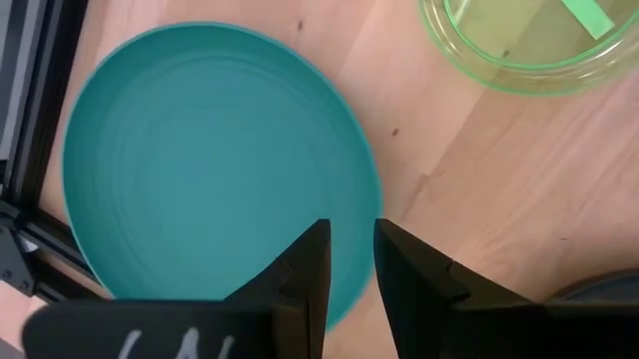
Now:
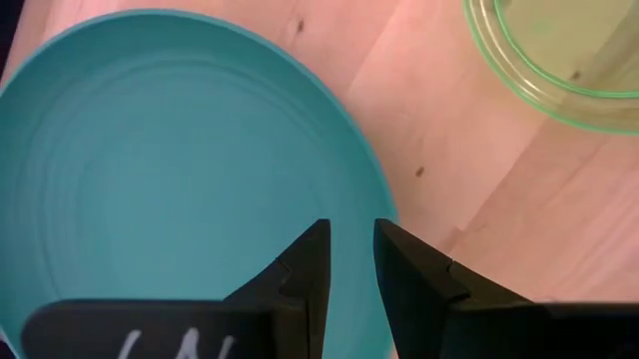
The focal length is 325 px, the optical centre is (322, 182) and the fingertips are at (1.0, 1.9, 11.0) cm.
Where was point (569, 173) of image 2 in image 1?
[504, 127]
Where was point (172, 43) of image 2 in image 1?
[204, 44]
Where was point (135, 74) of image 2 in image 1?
[176, 69]
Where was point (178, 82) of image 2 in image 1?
[209, 73]
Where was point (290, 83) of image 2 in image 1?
[294, 70]
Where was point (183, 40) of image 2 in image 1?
[212, 42]
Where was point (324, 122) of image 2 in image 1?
[322, 98]
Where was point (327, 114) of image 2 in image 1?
[324, 92]
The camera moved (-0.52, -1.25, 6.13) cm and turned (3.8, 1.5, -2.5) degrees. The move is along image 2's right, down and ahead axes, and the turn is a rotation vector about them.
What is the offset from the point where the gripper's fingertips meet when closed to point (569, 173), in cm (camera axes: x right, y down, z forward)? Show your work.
Same point in image 1: (504, 127)
Lens distortion: small
Corrected for the turn = (504, 127) rotated by (-3.8, -1.5, 2.5) degrees = (493, 157)
Shift in x = 493 - 569 = -76 px
Pixels from centre = 493 - 322 = 171 px
Depth = (focal length * move right - pixels from centre * move ahead) / shift = (325 * (-0.52) - 171 * 6.13) / (-76) = (-169 - 1048.23) / (-76) = -1217.23 / (-76) = 16.0 cm
Right of the camera: about 12.3 cm
Down from the camera: about -0.5 cm
From the fingertips = (right, down, depth) - fingertips = (12.3, -0.5, 16.0) - (1.0, 1.9, 11.0) = (11.3, -2.4, 5.0) cm
Between the fingers? no
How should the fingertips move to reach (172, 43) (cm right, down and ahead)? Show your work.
Same point in image 1: (204, 44)
Lens distortion: small
Corrected for the turn = (204, 44) rotated by (-3.8, -1.5, 2.5) degrees = (203, 63)
Shift in x = 203 - 172 = 31 px
Pixels from centre = 203 - 322 = -119 px
Depth = (focal length * move right - pixels from centre * move ahead) / shift = (325 * (-0.52) - (-119) * 6.13) / 31 = (-169 - (-729.47)) / 31 = 560.47 / 31 = 18.1 cm
Right of the camera: about -8.5 cm
Down from the camera: about -7.9 cm
From the fingertips = (right, down, depth) - fingertips = (-8.5, -7.9, 18.1) - (1.0, 1.9, 11.0) = (-9.5, -9.8, 7.1) cm
Between the fingers? no
